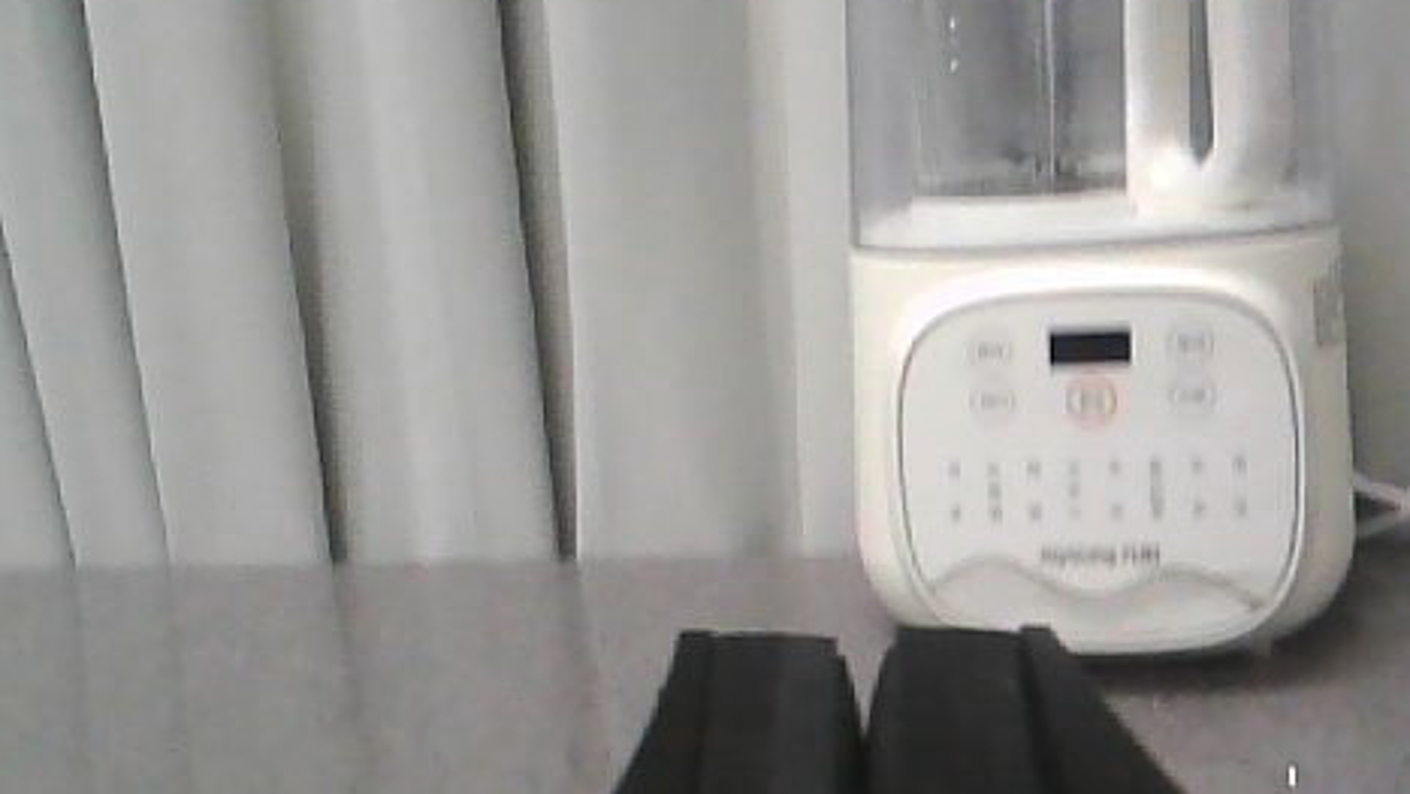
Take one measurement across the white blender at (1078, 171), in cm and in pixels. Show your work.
Physical size ≈ 19.8 cm
Endpoints: (855, 178), (1323, 165)
Apparent size = √((1323 - 855)² + (178 - 165)²) = 468 px
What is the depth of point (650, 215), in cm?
77.5
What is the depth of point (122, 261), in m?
0.817
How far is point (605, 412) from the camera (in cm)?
79.1
